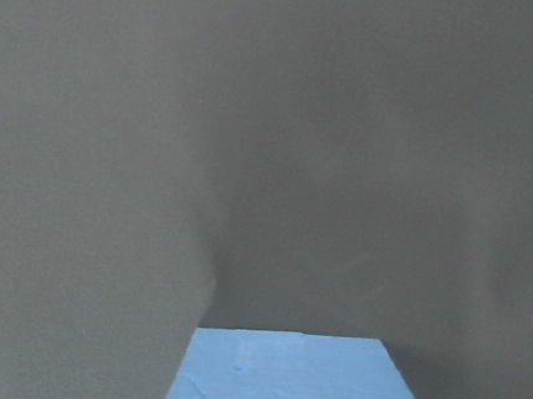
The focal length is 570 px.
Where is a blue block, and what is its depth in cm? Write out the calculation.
Position in the image: (245, 383)
Edges: (174, 382), (404, 382)
Span in the image = 404 − 174 = 230 px
Actual span ≈ 6.5 cm
Depth = focal length × actual span ÷ span in the image = 570 × 6.5 ÷ 230 = 16.1 cm
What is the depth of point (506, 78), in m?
0.191
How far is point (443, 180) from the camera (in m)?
0.192
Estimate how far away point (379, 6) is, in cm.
19.3
